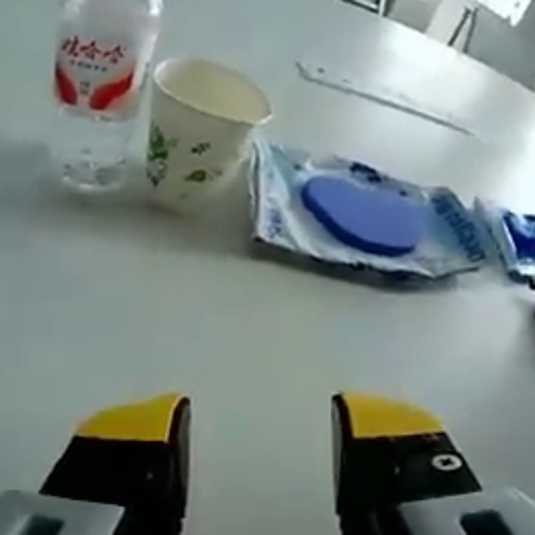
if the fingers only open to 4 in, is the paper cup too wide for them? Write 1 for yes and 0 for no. 0
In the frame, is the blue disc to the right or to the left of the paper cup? right
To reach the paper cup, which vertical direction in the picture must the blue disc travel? up
